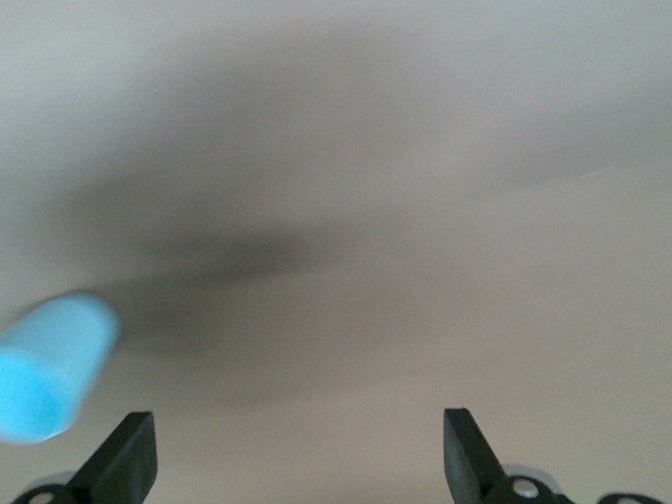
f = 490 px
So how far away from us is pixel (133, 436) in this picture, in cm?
The camera is 13.4 centimeters from pixel (133, 436).
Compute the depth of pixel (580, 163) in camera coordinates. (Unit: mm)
It's 303 millimeters away.
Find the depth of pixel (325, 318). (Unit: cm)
Somewhere near 37.3 centimeters.
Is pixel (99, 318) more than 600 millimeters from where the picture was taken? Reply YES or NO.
NO
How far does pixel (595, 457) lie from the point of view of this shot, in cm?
Pixel (595, 457) sits about 42.2 centimeters away.
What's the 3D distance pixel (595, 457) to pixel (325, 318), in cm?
Roughly 26.7 centimeters.
